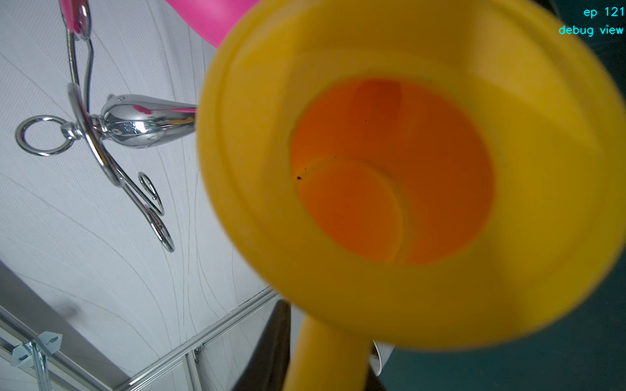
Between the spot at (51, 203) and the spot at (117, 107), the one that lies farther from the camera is the spot at (51, 203).
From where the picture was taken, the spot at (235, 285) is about 757 mm away.
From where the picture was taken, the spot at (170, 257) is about 565 mm away.
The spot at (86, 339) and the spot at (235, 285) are 364 mm apart.
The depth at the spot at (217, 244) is 634 mm.
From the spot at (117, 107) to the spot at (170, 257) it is 473 mm.
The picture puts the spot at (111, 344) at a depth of 569 mm.
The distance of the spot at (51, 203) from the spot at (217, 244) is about 336 mm.
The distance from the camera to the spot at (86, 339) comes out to 520 mm.
